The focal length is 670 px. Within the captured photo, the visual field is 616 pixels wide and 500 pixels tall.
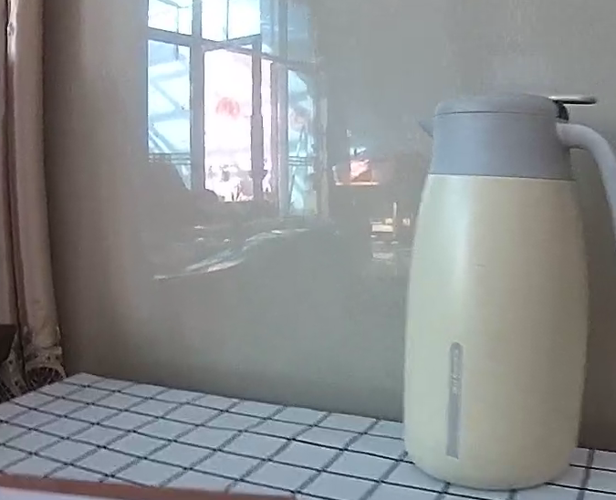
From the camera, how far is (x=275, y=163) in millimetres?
664

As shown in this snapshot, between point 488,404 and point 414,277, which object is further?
point 414,277

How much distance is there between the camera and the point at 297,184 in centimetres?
65.5

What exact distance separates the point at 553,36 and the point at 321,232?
0.277 meters

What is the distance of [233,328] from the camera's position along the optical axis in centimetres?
70.1

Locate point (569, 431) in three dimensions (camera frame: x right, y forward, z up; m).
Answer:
(0.185, 0.446, -0.123)

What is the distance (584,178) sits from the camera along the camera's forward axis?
0.490 meters

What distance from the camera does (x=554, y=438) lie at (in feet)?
1.433

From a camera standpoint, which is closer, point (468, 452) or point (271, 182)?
point (468, 452)

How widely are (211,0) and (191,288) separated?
0.309m

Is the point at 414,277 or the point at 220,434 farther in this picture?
the point at 220,434

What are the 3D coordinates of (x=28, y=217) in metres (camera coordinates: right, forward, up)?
(-0.333, 0.775, 0.052)

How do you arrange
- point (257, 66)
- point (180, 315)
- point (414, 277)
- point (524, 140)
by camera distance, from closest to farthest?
point (524, 140)
point (414, 277)
point (257, 66)
point (180, 315)

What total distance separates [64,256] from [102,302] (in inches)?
3.31

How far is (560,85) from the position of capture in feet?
1.748

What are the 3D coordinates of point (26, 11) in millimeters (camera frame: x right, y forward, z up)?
(-340, 753, 307)

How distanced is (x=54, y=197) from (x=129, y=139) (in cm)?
14.1

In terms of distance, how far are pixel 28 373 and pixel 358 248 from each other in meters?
0.447

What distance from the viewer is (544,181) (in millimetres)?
428

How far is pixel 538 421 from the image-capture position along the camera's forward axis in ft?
1.411

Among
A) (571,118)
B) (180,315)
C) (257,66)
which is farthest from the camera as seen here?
(180,315)

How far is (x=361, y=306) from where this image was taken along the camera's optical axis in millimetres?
631

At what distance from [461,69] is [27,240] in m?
0.524
